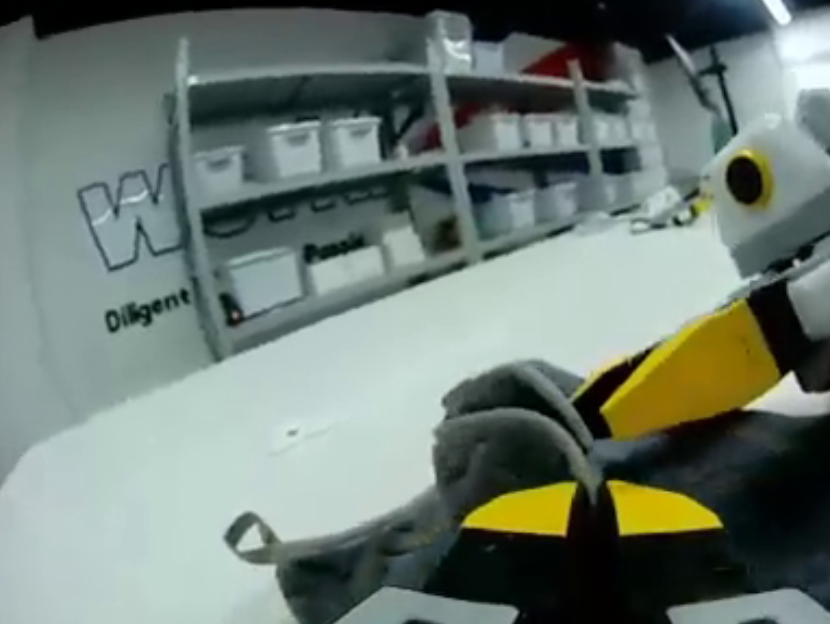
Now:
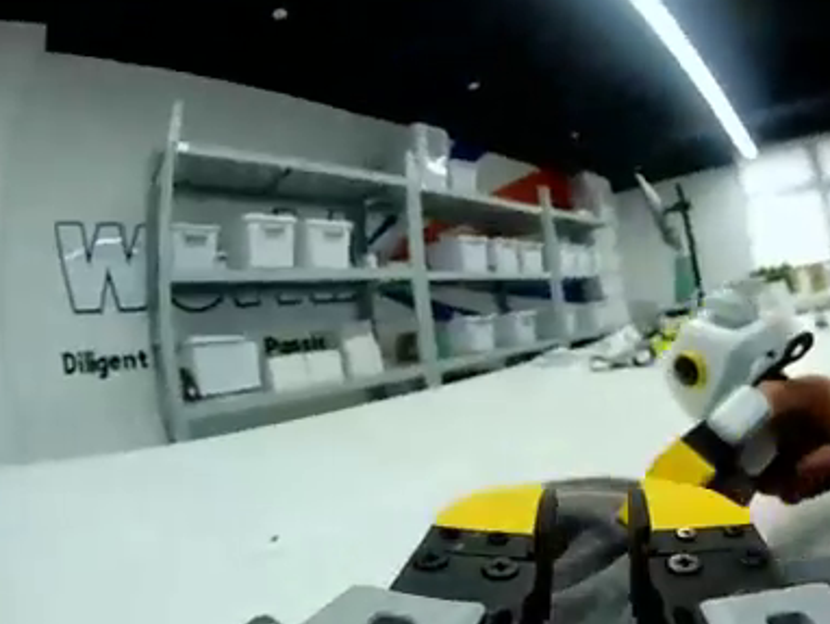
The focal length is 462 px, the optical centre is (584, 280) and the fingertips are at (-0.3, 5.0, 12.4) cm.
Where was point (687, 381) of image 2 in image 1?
[747, 197]
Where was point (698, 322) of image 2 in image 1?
[761, 124]
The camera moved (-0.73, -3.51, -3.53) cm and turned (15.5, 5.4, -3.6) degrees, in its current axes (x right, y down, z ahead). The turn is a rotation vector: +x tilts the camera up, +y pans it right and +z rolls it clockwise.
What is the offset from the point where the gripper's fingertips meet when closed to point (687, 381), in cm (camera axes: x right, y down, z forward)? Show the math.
In image 1: (747, 197)
Lens distortion: too large to triangulate
Depth by eye ≈ 30.2 cm
Right of the camera ≈ 7.0 cm
Down from the camera ≈ 6.9 cm
Offset = (right, down, depth) - fingertips = (7.0, 6.9, 30.2) - (-0.3, 5.0, 12.4) = (7.3, 1.9, 17.8) cm
Between the fingers? no
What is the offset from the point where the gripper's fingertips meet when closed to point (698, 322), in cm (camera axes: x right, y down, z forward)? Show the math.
In image 1: (761, 124)
Lens distortion: too large to triangulate
Depth by eye ≈ 30.3 cm
Right of the camera ≈ 7.7 cm
Down from the camera ≈ 2.9 cm
Offset = (right, down, depth) - fingertips = (7.7, 2.9, 30.3) - (-0.3, 5.0, 12.4) = (8.0, -2.1, 17.9) cm
Between the fingers? no
